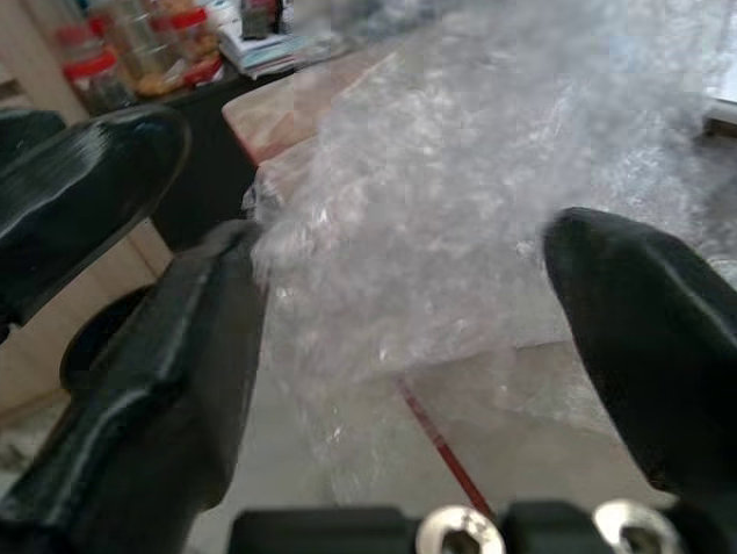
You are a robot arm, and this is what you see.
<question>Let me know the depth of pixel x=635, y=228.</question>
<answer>Close to 7.8 cm.</answer>
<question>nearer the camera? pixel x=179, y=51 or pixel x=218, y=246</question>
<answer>Pixel x=218, y=246 is nearer the lens.</answer>
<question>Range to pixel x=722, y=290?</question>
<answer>I'd say 6.5 cm.</answer>
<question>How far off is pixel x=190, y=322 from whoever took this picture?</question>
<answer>Somewhere near 6.2 cm.</answer>
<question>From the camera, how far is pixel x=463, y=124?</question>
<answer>Somewhere near 11.8 cm.</answer>
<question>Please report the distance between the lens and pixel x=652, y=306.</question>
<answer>7.0 cm from the camera.</answer>
